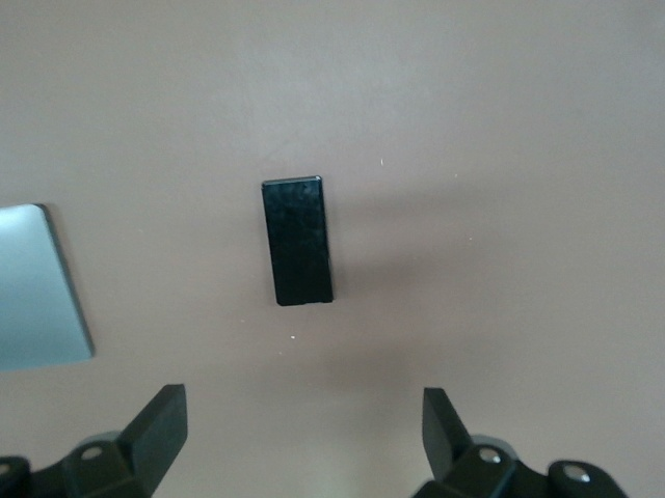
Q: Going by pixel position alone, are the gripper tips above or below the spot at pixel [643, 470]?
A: Above
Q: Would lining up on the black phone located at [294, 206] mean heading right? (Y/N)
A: N
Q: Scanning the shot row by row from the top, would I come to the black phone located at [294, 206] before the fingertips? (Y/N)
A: Y
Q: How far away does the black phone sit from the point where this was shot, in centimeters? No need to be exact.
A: 48 cm
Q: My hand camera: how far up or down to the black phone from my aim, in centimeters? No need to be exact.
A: Up: 7 cm
